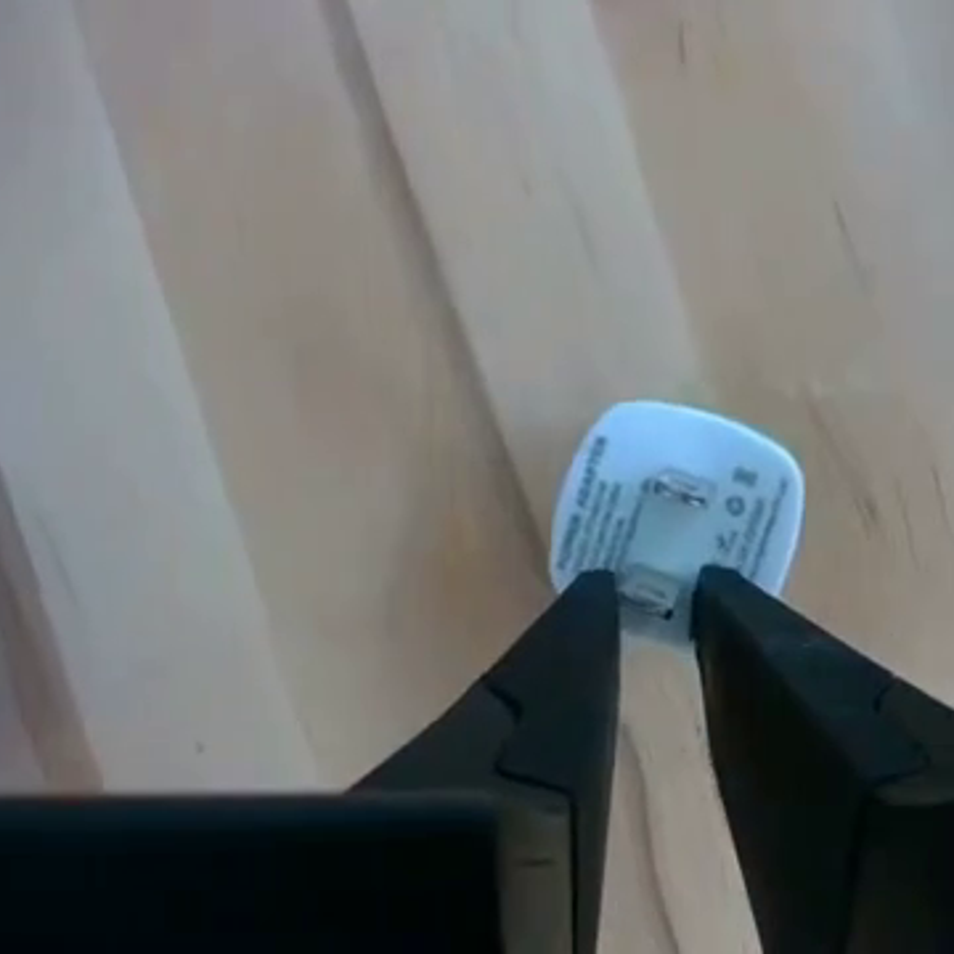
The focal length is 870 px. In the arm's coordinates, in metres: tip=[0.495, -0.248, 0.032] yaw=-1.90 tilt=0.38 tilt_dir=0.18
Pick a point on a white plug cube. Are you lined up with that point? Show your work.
White plug cube: pixel (679, 496)
Going straight down, the gripper lands at: (673, 615)
Error right in the image ≈ 0.001 m
Error up in the image ≈ 0.015 m
Image right, in the arm's axes = (cos(yaw), sin(yaw)) = (cos(-1.90), sin(-1.90)) = (-0.323, -0.946)
Image up, in the arm's axes = (-sin(yaw), cos(yaw)) = (0.946, -0.323)
Move = error right · image right + error up · image up = 0.001 · (-0.323, -0.946) + 0.015 · (0.946, -0.323) = (0.014, -0.006) m
Target = tip + move = (0.495, -0.248) + (0.014, -0.006) = (0.509, -0.254) m
Length of the move = √(0.014² + (-0.006)²) = 0.015 m
Lined up (within 0.02 m)? 0.015 < 0.02, so yes
